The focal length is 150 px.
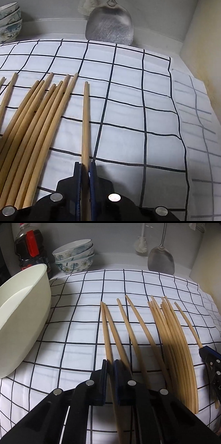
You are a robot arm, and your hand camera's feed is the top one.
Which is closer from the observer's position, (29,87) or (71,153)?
(71,153)

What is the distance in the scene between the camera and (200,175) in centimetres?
13.5

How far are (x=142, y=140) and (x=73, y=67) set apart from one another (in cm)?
14.9

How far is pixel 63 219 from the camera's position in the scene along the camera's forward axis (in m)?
0.052

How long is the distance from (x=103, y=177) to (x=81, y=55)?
19.0 centimetres

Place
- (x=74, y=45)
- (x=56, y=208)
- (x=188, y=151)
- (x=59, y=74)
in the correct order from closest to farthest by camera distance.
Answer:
(x=56, y=208) < (x=188, y=151) < (x=59, y=74) < (x=74, y=45)

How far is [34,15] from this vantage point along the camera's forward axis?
310 millimetres

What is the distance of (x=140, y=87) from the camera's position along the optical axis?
0.711 feet

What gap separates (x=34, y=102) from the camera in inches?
6.17

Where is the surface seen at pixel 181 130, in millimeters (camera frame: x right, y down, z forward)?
(88, 21, 170)

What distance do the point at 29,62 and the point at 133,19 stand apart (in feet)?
0.875

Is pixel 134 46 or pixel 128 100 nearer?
pixel 128 100

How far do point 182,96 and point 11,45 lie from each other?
0.321m

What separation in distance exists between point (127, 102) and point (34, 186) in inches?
5.43

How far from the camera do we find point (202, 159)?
15.0cm

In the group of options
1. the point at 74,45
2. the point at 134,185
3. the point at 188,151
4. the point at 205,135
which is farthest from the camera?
the point at 74,45

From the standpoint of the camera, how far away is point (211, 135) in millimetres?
184

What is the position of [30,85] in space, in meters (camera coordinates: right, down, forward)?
(-0.106, -0.038, 0.185)

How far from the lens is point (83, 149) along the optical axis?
132 mm

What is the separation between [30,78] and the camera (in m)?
0.195

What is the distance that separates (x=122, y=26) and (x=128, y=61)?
8.7 centimetres

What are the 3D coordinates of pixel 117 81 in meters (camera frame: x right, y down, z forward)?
(0.010, -0.042, 0.216)

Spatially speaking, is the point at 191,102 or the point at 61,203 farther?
the point at 191,102
